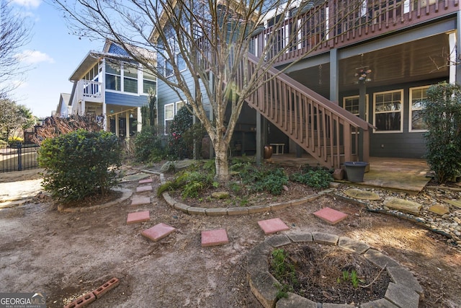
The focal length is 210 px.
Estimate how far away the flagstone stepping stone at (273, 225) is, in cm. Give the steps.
Edges: (257, 221), (289, 228)
Physical size ≈ 39.2 cm
Apparent size = √((289 - 257)² + (228 - 221)²) = 33 px
Distance from the camera = focal length · physical size / apparent size = 210 · 39.2 / 33 = 249.5 cm
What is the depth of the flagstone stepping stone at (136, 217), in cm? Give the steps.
Edges: (126, 218), (150, 215)
Physical size ≈ 33.9 cm
Apparent size = √((150 - 126)² + (218 - 215)²) = 24 px
Distance from the camera = focal length · physical size / apparent size = 210 · 33.9 / 24 = 296.6 cm
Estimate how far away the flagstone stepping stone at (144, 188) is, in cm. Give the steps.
Edges: (135, 189), (152, 187)
Physical size ≈ 35.0 cm
Apparent size = √((152 - 135)² + (189 - 187)²) = 17 px
Distance from the camera = focal length · physical size / apparent size = 210 · 35.0 / 17 = 432.4 cm
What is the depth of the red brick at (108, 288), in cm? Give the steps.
Edges: (94, 295), (118, 279)
Physical size ≈ 22.8 cm
Apparent size = √((118 - 94)² + (295 - 279)²) = 29 px
Distance from the camera = focal length · physical size / apparent size = 210 · 22.8 / 29 = 165.1 cm
